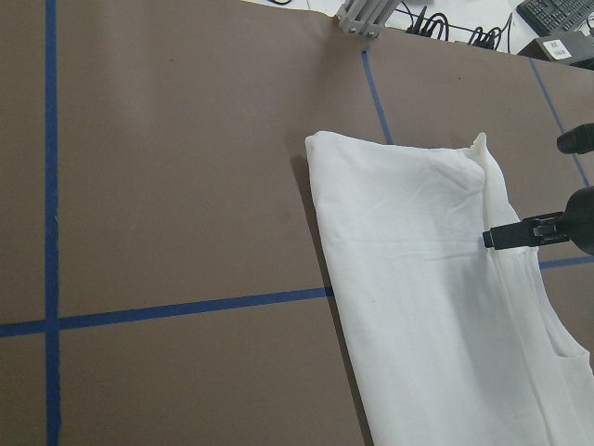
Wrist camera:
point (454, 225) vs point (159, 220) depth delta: 144 mm
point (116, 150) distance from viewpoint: 424 mm
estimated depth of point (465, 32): 892 mm
